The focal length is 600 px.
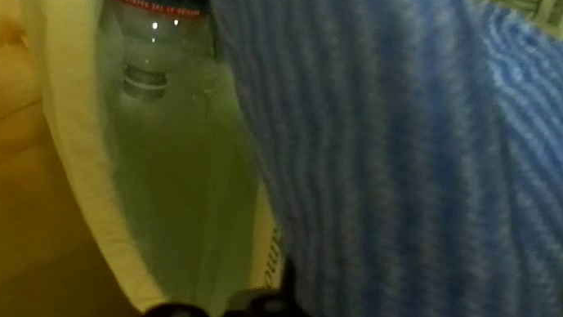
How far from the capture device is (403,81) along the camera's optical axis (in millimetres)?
100

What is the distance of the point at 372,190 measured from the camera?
0.104 metres

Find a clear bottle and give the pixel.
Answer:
[161, 23]

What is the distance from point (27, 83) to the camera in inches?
15.68

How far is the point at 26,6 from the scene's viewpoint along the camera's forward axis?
197 mm

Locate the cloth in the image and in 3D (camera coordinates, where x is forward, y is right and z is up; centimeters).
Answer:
[393, 122], at (10.1, 1.9, 0.6)

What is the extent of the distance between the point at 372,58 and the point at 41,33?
128 mm

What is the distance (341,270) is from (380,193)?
0.054ft

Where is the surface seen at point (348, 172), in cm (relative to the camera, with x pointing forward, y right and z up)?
(10.6, 1.2, -0.3)

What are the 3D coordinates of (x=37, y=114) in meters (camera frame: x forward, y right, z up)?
(0.411, -0.167, 0.030)

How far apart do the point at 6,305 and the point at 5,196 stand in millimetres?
105

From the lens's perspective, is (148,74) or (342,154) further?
(148,74)

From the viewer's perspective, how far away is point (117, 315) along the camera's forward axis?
0.523 meters

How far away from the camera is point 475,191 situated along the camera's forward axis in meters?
0.101

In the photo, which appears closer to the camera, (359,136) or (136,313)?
(359,136)

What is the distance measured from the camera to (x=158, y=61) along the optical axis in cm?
36.0

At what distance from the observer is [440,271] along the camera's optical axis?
101 mm

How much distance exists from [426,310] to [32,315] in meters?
0.467

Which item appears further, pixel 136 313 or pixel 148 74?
pixel 136 313
